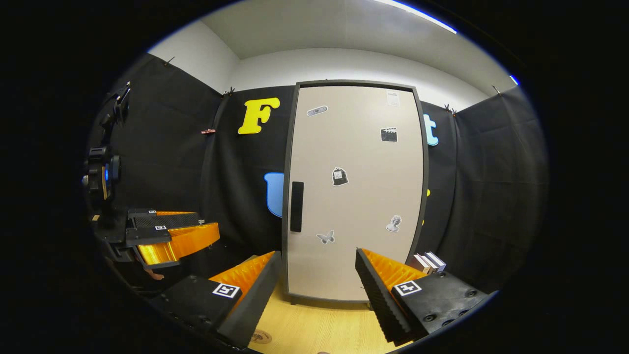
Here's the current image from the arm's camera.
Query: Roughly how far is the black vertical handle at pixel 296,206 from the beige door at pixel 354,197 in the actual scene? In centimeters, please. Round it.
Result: Approx. 15 centimetres.
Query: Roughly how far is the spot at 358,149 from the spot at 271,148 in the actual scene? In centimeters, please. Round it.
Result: Approx. 66 centimetres.
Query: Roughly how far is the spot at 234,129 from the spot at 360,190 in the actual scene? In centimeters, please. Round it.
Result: Approx. 96 centimetres.
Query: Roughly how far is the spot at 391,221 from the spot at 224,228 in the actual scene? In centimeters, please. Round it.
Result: Approx. 102 centimetres.
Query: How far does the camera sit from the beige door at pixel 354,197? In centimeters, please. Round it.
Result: Approx. 36 centimetres.
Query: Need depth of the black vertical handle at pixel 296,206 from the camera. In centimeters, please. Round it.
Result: Approx. 39 centimetres.
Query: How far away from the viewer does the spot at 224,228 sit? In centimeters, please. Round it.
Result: Approx. 90 centimetres.
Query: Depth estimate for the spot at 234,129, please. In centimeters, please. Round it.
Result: Approx. 91 centimetres.
